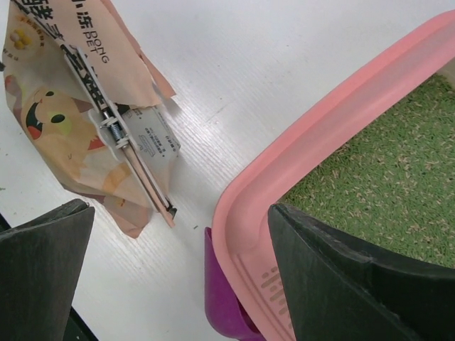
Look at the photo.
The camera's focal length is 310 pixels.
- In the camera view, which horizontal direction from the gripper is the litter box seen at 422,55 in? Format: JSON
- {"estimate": "right"}
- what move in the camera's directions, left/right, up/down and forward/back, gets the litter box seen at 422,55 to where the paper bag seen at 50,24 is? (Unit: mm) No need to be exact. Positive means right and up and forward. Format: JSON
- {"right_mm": -299, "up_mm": 37, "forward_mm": 28}
